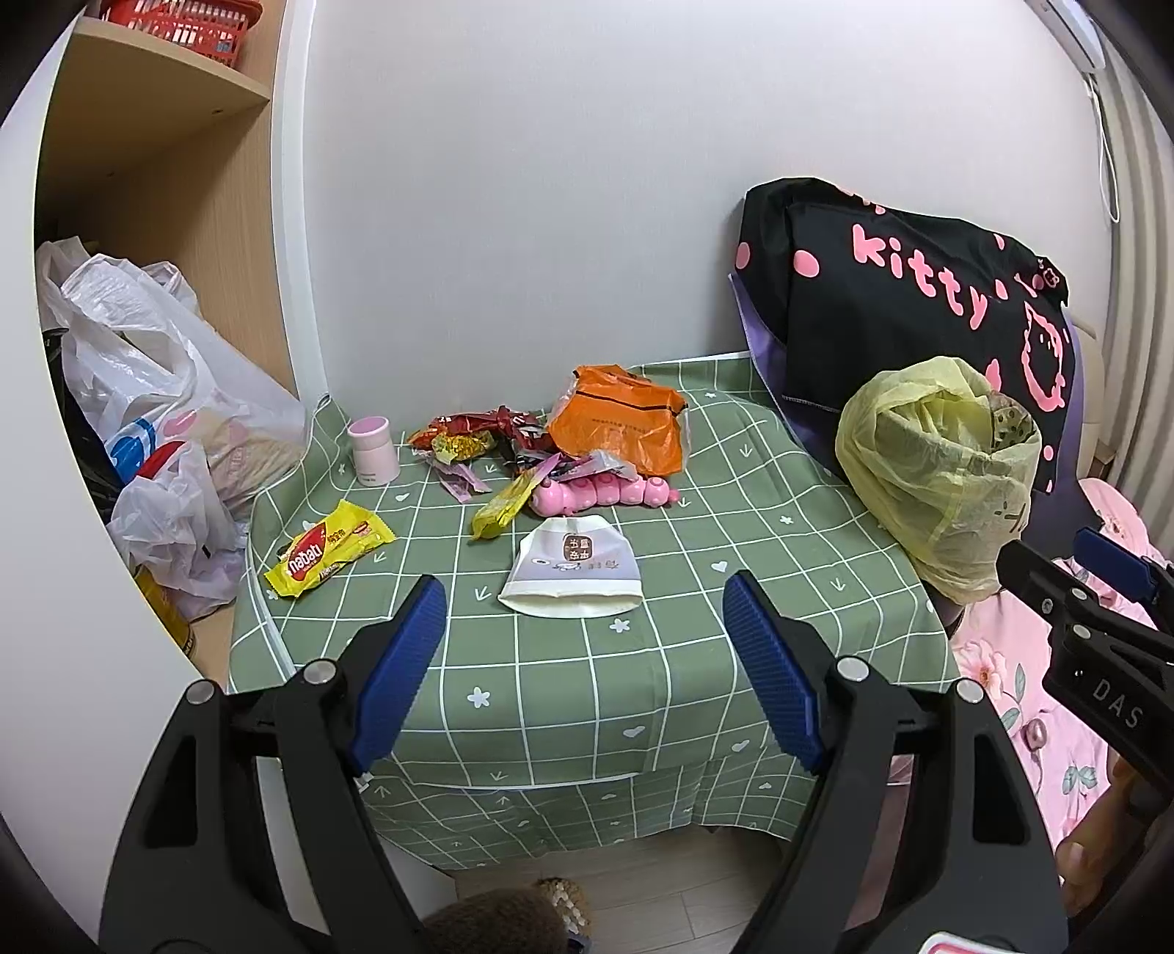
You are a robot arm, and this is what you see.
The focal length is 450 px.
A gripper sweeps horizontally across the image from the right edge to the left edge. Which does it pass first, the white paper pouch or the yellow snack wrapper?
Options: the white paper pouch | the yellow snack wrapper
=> the white paper pouch
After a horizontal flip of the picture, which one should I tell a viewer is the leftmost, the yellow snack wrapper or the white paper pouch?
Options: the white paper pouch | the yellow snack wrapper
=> the white paper pouch
